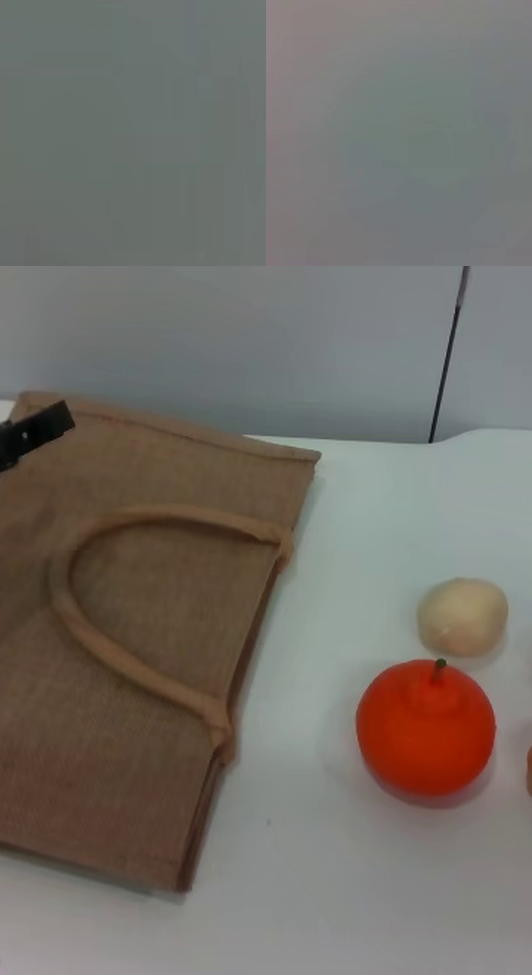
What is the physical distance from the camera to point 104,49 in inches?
13.04

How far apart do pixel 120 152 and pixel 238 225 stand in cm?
6.3

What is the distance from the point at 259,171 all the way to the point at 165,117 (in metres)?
0.048

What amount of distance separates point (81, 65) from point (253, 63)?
0.069 meters

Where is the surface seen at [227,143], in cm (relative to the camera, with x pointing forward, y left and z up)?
(35.5, -3.9, -0.5)

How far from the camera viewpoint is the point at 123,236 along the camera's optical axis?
1.182ft

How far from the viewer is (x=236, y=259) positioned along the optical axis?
37.5 cm

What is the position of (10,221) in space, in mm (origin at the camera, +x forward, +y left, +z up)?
(350, 52, -38)

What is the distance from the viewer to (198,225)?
36.5 centimetres

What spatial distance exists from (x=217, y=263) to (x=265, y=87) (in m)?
0.081

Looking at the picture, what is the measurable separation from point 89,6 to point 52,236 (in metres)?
0.101

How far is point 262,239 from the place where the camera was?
374mm

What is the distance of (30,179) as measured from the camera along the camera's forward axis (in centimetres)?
34.3

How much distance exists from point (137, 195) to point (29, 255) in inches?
2.12

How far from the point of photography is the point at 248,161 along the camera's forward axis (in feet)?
1.179

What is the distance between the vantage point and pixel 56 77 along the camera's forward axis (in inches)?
13.03

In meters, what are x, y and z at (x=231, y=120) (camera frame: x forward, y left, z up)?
(0.351, -0.040, 0.005)

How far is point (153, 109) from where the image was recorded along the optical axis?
13.52 inches
